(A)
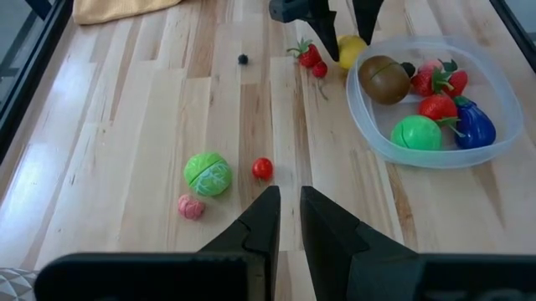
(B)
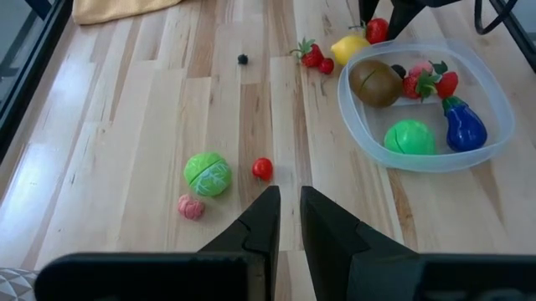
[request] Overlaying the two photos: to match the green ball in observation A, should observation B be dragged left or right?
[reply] Left
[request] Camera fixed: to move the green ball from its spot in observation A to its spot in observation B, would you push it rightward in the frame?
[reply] Yes
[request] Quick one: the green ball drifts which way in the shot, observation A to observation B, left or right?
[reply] Right
